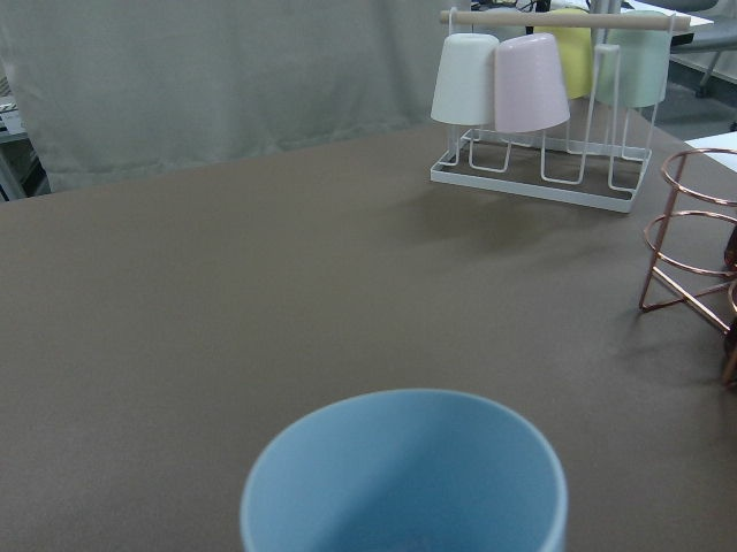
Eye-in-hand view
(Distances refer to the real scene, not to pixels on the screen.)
The estimated distance from the point at <217, 113> to the point at <253, 184> is 67.0 cm.
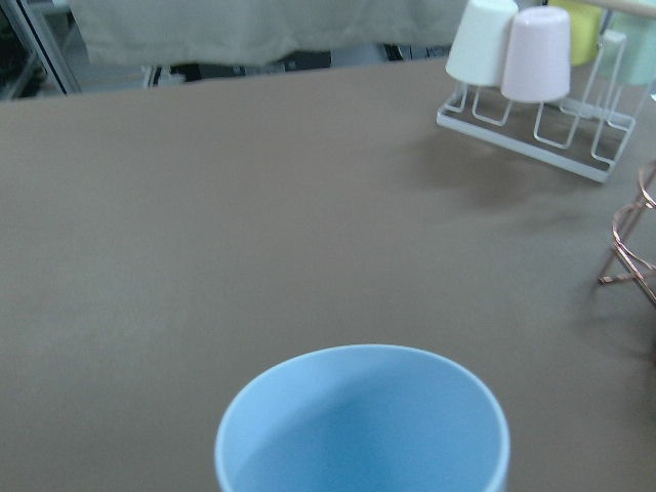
The estimated distance from the point at <442, 338> to the point at <52, 424> is 33.6 cm.
